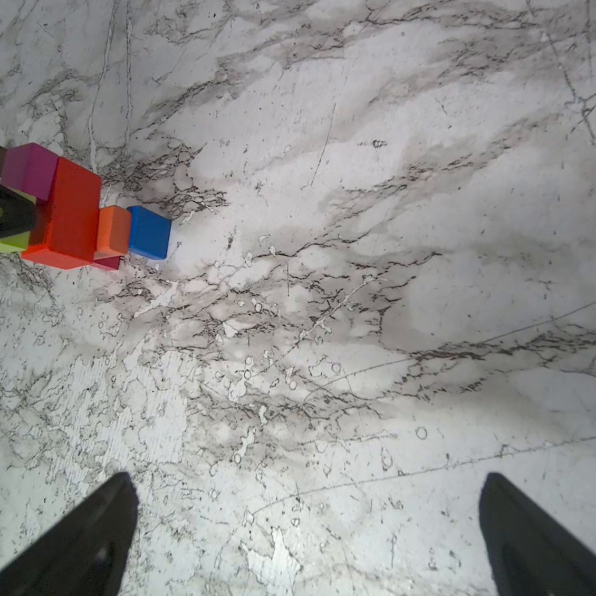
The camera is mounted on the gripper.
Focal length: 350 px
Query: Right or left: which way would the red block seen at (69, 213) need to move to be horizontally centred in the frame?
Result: right
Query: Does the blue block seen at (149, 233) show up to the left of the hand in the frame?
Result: yes
